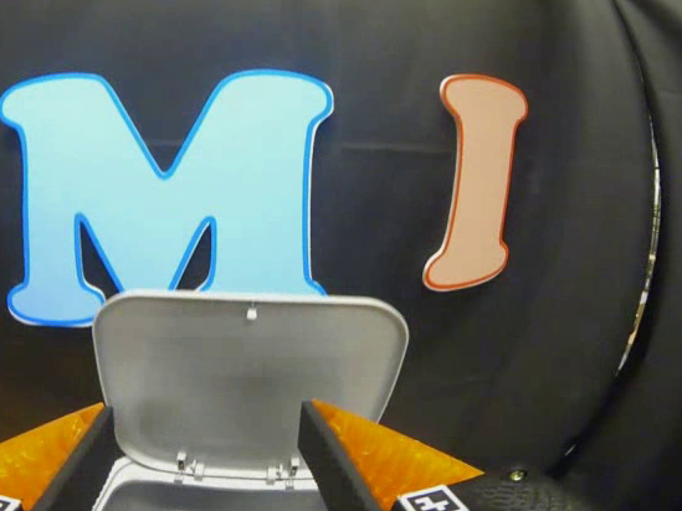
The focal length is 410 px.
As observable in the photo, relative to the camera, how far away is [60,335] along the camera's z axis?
0.35m

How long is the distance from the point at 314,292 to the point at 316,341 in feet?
0.64

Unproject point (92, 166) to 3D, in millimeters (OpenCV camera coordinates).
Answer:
(-226, -96, 308)

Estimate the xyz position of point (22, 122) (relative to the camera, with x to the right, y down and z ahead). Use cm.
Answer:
(-29.8, -15.3, 27.3)

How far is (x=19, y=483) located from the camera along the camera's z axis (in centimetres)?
6.1

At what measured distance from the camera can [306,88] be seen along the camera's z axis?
36.3 cm

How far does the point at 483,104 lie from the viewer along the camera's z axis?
43.8cm

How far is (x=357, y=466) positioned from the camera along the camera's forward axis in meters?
0.10

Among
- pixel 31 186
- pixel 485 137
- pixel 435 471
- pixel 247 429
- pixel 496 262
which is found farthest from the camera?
pixel 496 262

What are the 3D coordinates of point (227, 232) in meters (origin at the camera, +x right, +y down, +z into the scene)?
(-0.106, -0.025, 0.364)

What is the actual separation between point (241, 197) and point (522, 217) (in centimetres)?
37.6

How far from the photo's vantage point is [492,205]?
0.48m

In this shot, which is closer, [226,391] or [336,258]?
[226,391]

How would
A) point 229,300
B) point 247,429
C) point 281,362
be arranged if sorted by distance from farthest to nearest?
point 247,429, point 281,362, point 229,300

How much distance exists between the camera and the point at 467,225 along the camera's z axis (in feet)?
1.54

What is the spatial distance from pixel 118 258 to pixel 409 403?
0.45 m

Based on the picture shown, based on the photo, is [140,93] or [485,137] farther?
[485,137]

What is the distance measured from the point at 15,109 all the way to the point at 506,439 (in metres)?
0.92

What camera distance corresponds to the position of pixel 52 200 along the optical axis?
301 millimetres

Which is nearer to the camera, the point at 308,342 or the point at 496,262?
the point at 308,342

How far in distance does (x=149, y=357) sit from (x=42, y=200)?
235mm

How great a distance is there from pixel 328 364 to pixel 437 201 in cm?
28.7

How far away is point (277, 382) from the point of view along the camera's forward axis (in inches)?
8.97
